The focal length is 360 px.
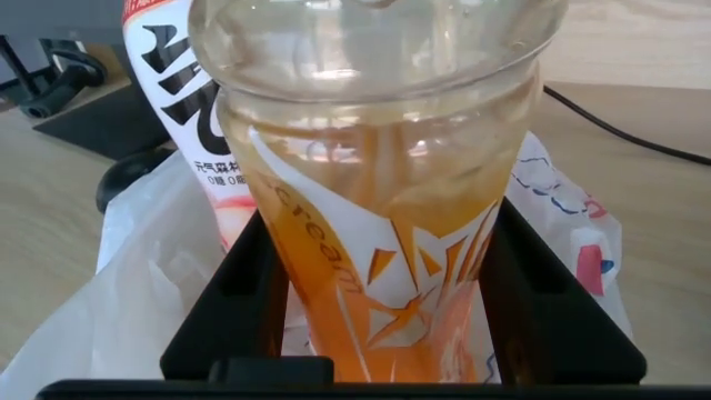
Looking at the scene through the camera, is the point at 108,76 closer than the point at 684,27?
No

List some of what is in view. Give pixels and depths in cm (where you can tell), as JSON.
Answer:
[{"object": "label", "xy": [378, 222]}, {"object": "white bottle", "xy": [182, 100], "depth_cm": 12.7}]

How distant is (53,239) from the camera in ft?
0.825

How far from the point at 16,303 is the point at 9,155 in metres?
0.258

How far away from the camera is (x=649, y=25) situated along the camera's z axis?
31.4 cm

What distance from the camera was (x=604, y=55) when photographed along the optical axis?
339mm

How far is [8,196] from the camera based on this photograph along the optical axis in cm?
30.8

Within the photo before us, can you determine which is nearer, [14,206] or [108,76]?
[14,206]

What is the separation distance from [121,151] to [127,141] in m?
0.017

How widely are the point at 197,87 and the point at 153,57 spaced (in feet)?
0.051

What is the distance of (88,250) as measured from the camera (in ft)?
0.777

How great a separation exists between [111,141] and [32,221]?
106 mm

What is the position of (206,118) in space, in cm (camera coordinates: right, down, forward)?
(-5.5, -3.0, 13.1)

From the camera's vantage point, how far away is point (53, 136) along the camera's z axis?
38.3 centimetres

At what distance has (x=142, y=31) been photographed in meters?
0.115

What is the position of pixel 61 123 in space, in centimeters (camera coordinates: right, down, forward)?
(-33.0, -8.7, 40.1)

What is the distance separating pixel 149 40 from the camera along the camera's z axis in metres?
0.116

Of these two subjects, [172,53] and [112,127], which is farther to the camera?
[112,127]
